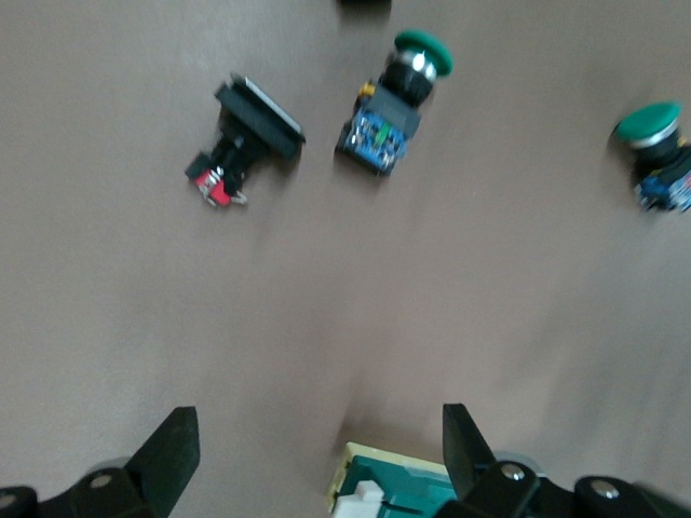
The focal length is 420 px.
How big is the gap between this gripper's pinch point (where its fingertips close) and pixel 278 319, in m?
0.109

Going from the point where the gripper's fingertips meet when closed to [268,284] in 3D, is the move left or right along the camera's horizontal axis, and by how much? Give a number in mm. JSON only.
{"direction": "left", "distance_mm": 39}

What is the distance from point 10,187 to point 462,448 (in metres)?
0.249

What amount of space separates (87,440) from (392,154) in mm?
246

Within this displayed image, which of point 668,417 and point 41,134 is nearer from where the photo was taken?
point 41,134

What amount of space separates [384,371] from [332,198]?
0.410 feet

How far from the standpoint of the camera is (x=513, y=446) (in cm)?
33.0

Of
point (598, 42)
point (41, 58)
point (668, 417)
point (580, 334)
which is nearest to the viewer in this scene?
point (41, 58)

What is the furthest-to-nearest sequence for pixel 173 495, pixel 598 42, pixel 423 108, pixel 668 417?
pixel 668 417
pixel 598 42
pixel 423 108
pixel 173 495

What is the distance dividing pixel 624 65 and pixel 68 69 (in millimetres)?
366

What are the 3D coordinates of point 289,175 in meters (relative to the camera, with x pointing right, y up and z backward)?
(-0.035, 0.052, -0.254)

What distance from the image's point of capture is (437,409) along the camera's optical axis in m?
0.306

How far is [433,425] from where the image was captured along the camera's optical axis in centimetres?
30.7

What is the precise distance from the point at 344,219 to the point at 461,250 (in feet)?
0.288

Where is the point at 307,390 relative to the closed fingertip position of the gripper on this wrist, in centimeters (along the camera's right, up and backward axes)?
(-1.6, -2.6, -11.3)

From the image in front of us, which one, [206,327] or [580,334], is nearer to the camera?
[206,327]

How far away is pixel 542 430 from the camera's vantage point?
336 millimetres

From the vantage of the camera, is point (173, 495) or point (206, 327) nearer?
point (173, 495)

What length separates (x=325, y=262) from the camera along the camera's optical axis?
0.879 feet

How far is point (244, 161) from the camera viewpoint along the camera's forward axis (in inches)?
8.90

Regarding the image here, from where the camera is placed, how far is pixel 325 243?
26.6cm

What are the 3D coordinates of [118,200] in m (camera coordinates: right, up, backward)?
(-0.128, 0.034, -0.231)

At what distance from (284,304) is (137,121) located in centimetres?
13.4

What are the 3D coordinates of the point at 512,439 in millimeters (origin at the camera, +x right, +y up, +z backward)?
(130, -142, -328)

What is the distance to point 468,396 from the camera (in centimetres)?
31.1

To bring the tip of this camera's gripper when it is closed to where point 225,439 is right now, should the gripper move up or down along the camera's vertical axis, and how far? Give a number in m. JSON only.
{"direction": "down", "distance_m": 0.055}

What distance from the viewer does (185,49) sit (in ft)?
0.753
